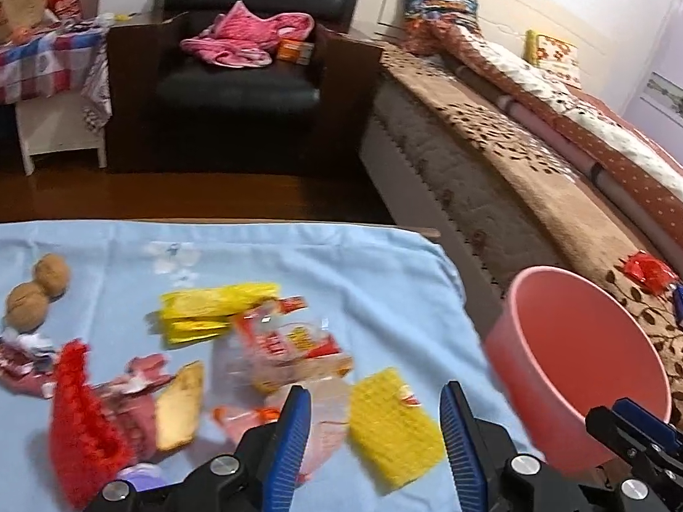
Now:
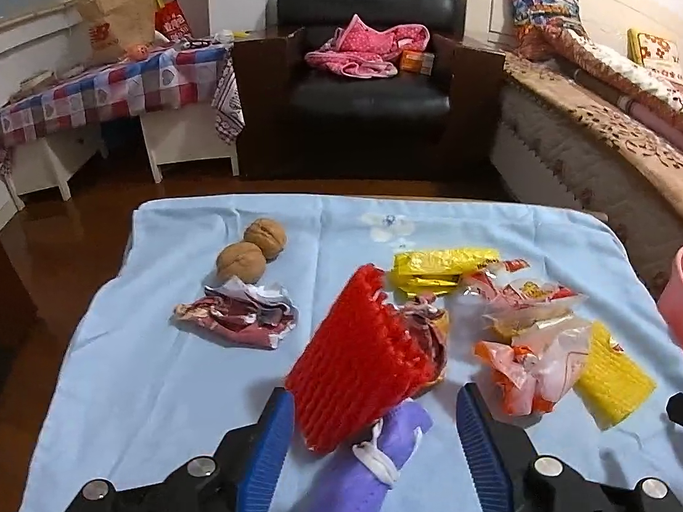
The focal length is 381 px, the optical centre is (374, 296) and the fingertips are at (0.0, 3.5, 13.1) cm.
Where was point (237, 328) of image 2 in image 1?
[17, 377]
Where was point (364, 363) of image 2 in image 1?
[72, 443]
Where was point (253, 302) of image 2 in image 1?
[25, 353]
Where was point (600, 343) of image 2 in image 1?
[388, 396]
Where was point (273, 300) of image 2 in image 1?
[42, 350]
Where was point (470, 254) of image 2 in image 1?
[242, 292]
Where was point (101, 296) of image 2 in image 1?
out of view
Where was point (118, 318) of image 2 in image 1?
out of view
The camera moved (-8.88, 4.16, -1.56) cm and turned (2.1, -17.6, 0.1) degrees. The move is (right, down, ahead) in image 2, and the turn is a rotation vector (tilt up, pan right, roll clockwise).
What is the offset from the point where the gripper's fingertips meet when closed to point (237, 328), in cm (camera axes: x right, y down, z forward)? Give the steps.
Same point in image 1: (17, 377)
Lens distortion: too large to triangulate
Depth ~ 24.8 cm
Right of the camera ~ -9.3 cm
Down from the camera ~ 2.1 cm
Offset = (right, down, depth) - fingertips = (-9.3, 2.1, 24.8) - (0.0, 3.5, 13.1) = (-9.3, -1.4, 11.7) cm
Between the fingers? no
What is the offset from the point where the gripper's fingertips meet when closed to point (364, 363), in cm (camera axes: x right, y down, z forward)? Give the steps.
Same point in image 1: (72, 443)
Lens distortion: too large to triangulate
Depth ~ 16.8 cm
Right of the camera = (x - centre x) * depth / focal length = (364 - 374) * 16.8 / 381 = -0.4 cm
Down from the camera = (y - centre y) * depth / focal length = (363 - 296) * 16.8 / 381 = 3.0 cm
Offset = (right, down, depth) - fingertips = (-0.4, 3.0, 16.8) - (0.0, 3.5, 13.1) = (-0.4, -0.5, 3.7) cm
Between the fingers? no
